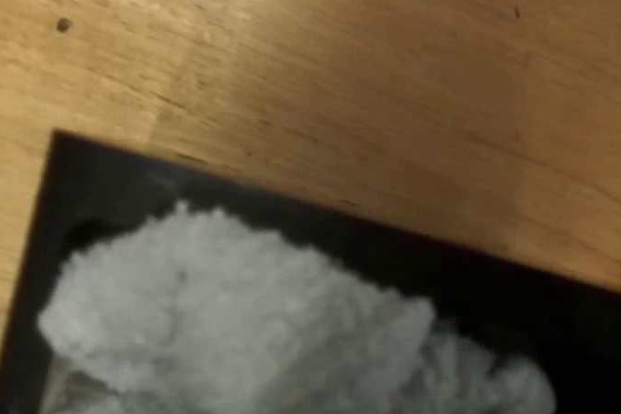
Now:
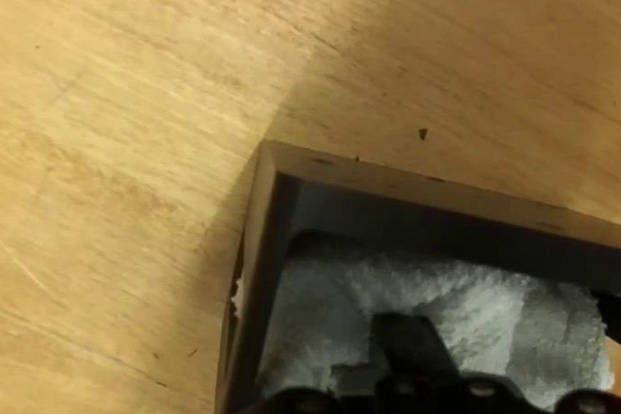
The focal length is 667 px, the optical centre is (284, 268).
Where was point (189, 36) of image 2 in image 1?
[5, 110]
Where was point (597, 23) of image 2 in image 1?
[483, 48]
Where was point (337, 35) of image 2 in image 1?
[182, 92]
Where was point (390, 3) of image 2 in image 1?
[239, 48]
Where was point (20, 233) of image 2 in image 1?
out of view
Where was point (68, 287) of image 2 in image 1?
out of view
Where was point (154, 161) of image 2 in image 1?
out of view
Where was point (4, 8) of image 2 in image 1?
out of view
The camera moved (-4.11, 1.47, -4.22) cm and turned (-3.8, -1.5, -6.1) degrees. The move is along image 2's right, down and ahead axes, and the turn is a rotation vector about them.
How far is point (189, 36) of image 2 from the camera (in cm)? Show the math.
Match in image 1: (5, 110)
Lens distortion: small
Without the rotation = (5, 110) rotated by (3.8, 1.5, 6.1) degrees = (41, 36)
Disparity in x = 41 - 189 = -148 px
Pixels from centre = 41 - 284 = -243 px
Depth = (focal length * move right - pixels from centre * move ahead) / disparity = (667 * (-4.11) - (-243) * (-4.22)) / (-148) = (-2741.37 - 1025.46) / (-148) = -3766.83 / (-148) = 25.5 cm
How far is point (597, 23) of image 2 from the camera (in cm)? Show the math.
Match in image 1: (483, 48)
Lens distortion: small
Without the rotation = (483, 48) rotated by (3.8, 1.5, 6.1) degrees = (533, 20)
Disparity in x = 533 - 597 = -64 px
Pixels from centre = 533 - 284 = 249 px
Depth = (focal length * move right - pixels from centre * move ahead) / disparity = (667 * (-4.11) - 249 * (-4.22)) / (-64) = (-2741.37 - (-1050.78)) / (-64) = -1690.59 / (-64) = 26.4 cm
